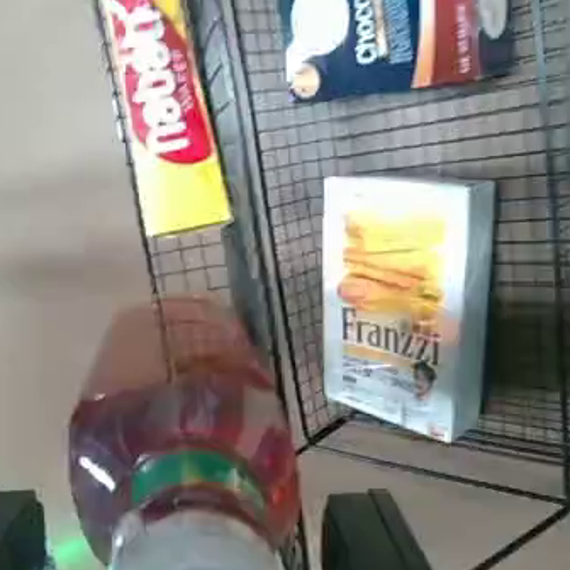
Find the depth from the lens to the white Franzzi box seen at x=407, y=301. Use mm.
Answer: 393 millimetres or so.
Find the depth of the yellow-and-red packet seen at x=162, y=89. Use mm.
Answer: 258 millimetres or so.
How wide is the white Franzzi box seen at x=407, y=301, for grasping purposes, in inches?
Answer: That'd be about 4.0 inches.
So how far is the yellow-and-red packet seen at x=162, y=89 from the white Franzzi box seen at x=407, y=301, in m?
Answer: Close to 0.208 metres.
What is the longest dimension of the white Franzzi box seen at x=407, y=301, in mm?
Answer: I make the white Franzzi box seen at x=407, y=301 about 157 millimetres.
